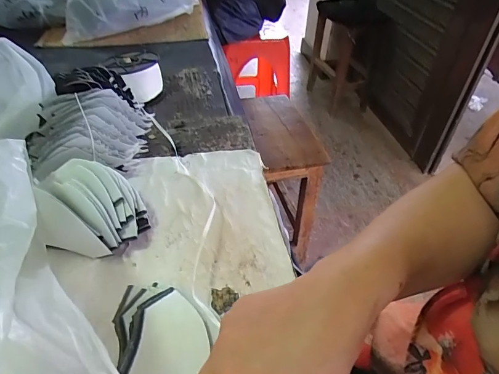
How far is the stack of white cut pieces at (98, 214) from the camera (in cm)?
36.5
